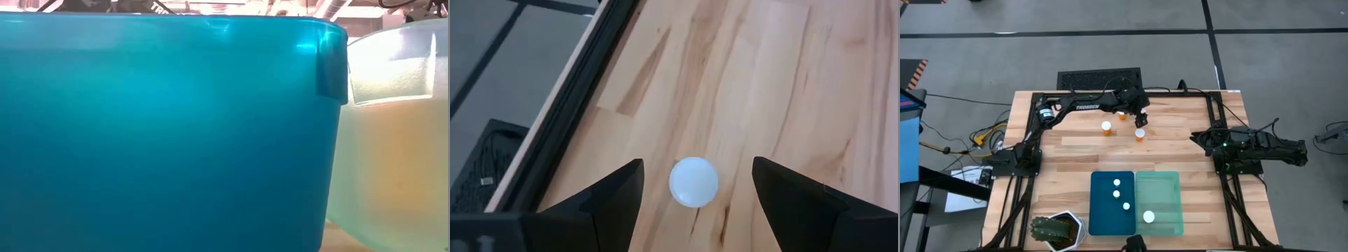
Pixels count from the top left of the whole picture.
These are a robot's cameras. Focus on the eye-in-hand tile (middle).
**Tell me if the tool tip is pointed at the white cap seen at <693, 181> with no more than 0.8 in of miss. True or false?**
True

